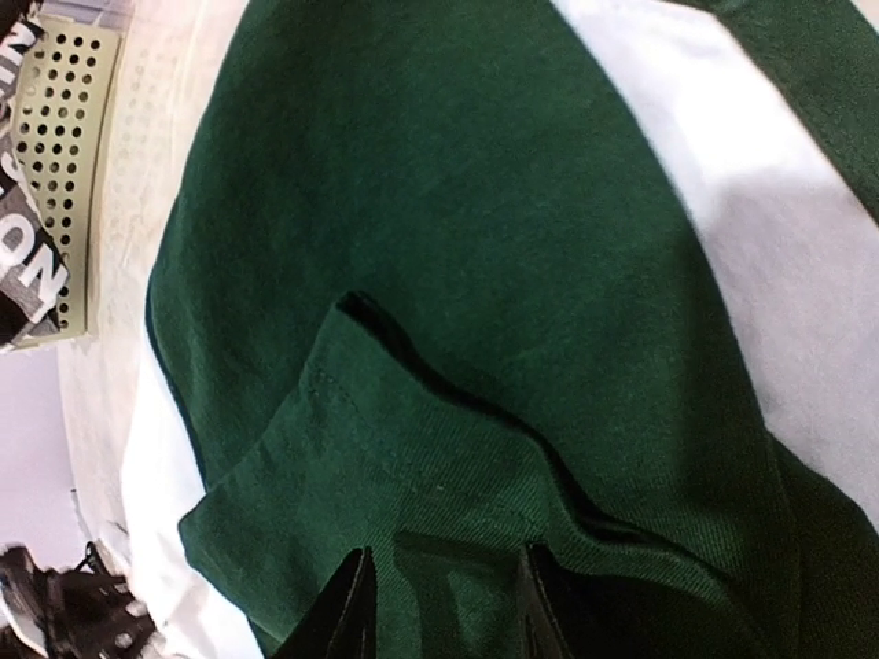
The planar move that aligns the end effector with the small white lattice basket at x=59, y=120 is 29.9 cm left and 12.8 cm up.
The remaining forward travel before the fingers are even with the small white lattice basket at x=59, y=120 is 24.0 cm.
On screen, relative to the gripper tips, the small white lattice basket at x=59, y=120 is higher.
